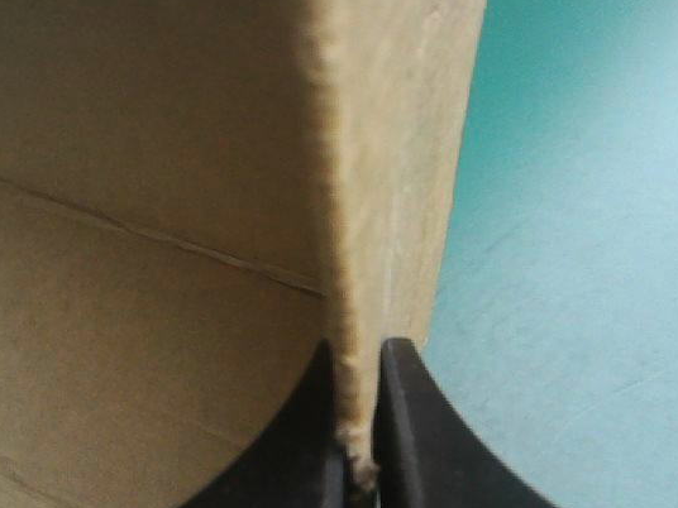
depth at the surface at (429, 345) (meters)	0.265
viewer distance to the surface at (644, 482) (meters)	0.239
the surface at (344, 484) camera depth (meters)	0.076
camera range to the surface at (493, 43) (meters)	0.359
